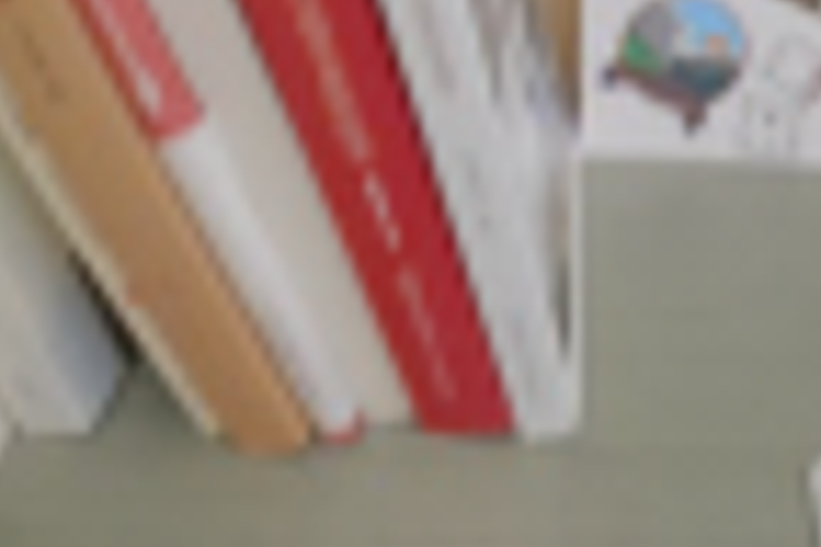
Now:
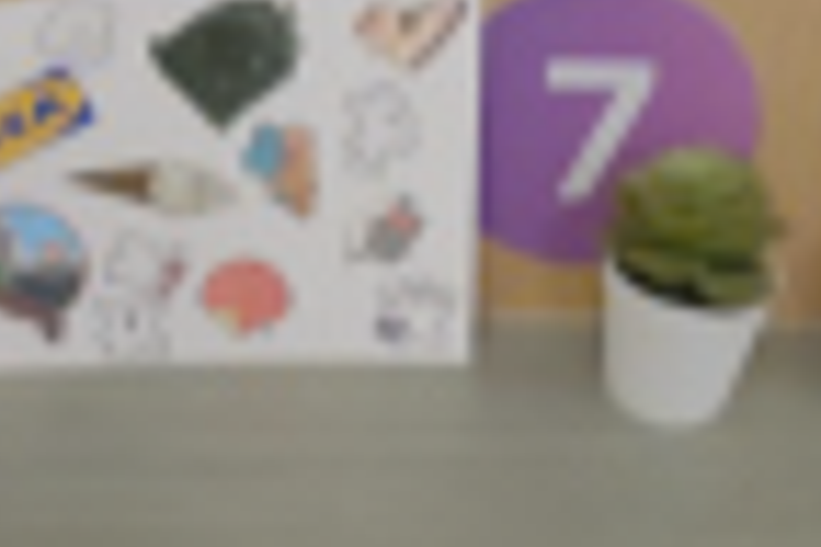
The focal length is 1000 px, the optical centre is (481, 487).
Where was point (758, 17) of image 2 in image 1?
out of view
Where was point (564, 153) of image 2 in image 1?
out of view
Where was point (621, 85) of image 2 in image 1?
out of view
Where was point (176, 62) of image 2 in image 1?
out of view
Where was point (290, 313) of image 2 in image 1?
out of view
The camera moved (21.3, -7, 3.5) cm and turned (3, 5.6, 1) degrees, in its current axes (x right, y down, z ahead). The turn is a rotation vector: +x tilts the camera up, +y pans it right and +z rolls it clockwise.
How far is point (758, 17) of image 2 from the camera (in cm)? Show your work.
Same point in image 1: out of view, so can't triangulate
Depth by eye ≈ 30.3 cm
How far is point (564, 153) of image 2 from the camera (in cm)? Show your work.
Same point in image 1: out of view, so can't triangulate
Depth by eye ≈ 34.3 cm
